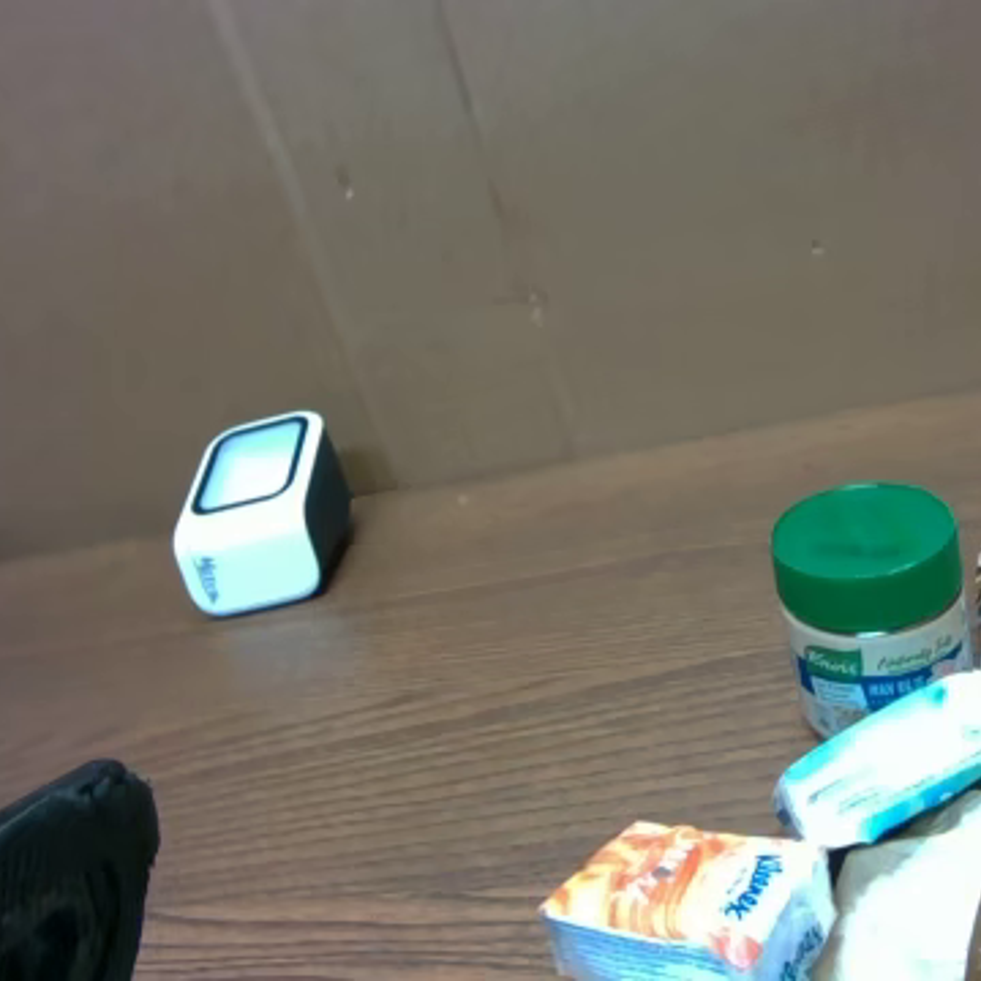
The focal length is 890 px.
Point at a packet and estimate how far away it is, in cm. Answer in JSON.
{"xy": [690, 903], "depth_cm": 24.3}
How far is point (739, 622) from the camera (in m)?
0.426
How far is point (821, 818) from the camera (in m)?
0.264
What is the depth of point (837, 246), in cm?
55.8
